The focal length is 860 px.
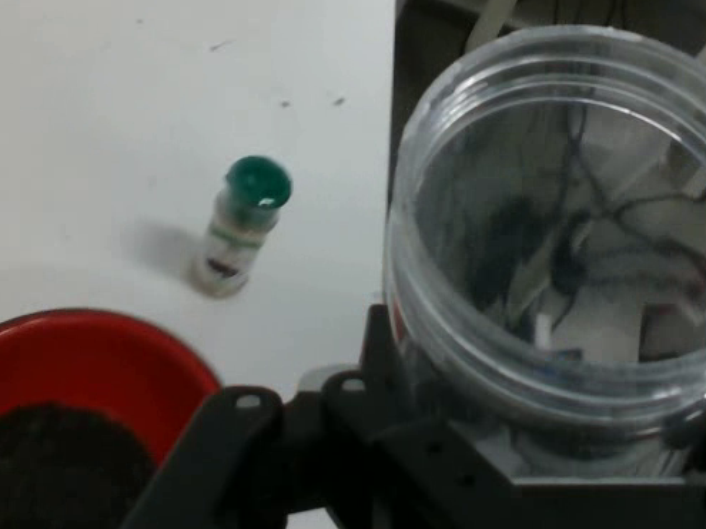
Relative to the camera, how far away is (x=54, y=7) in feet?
2.07

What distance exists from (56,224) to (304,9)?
30.6 centimetres

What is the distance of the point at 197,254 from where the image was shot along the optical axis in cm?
53.9

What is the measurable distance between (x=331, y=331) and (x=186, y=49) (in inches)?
9.89

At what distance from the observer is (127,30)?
644 mm

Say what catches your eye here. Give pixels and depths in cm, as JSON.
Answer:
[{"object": "bowl", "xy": [86, 335], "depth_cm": 45.3}]

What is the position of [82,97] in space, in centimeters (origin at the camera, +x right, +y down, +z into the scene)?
(-18.4, -11.4, 59.7)

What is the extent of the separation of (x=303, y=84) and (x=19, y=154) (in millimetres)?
224

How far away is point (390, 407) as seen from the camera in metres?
0.14

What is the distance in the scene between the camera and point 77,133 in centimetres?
57.9

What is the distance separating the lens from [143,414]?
472mm

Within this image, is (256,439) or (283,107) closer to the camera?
(256,439)

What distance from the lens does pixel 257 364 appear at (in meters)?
0.54

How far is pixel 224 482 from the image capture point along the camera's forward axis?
121 mm

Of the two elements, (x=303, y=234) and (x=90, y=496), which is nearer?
(x=90, y=496)

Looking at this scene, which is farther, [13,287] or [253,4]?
[253,4]

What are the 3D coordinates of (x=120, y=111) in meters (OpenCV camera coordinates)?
(-0.160, -0.105, 0.601)
